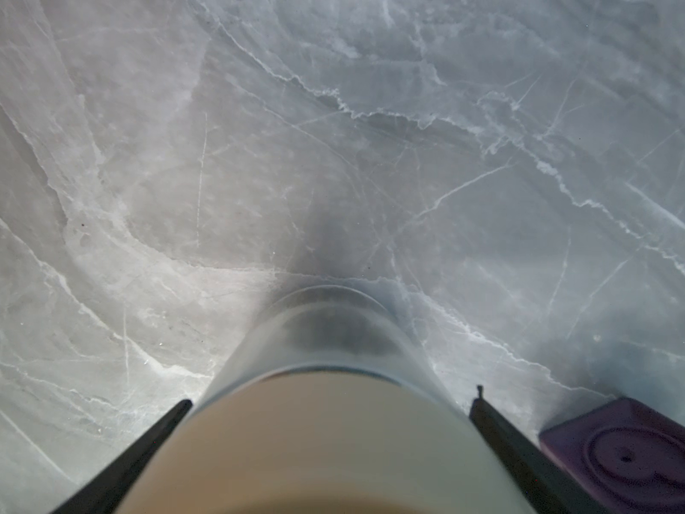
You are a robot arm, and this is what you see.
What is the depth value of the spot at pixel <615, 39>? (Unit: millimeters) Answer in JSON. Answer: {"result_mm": 147}
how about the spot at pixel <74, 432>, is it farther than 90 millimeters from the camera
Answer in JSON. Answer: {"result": true}
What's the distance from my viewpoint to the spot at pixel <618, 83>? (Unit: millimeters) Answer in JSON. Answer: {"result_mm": 149}
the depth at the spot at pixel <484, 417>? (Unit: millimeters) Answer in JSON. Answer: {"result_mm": 91}
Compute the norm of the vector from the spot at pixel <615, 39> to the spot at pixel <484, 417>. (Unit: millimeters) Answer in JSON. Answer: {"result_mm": 184}
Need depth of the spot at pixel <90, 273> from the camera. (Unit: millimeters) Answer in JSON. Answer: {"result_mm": 144}
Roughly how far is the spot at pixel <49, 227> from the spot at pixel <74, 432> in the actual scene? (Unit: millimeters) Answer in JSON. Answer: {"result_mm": 103}
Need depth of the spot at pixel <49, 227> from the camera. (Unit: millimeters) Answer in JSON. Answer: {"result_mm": 141}
